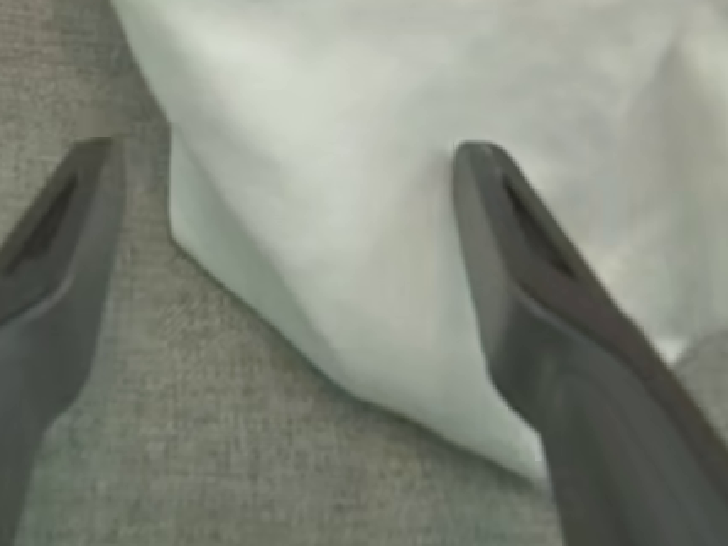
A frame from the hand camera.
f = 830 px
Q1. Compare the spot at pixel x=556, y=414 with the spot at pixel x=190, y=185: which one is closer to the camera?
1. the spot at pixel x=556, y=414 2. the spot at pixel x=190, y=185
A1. 1

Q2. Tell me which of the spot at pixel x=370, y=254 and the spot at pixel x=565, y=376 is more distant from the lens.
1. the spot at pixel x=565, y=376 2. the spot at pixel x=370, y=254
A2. 2

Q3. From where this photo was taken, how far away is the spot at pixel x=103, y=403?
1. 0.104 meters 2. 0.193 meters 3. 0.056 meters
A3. 1

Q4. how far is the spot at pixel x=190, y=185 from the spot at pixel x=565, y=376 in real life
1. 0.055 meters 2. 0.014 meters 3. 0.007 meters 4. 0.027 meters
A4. 1

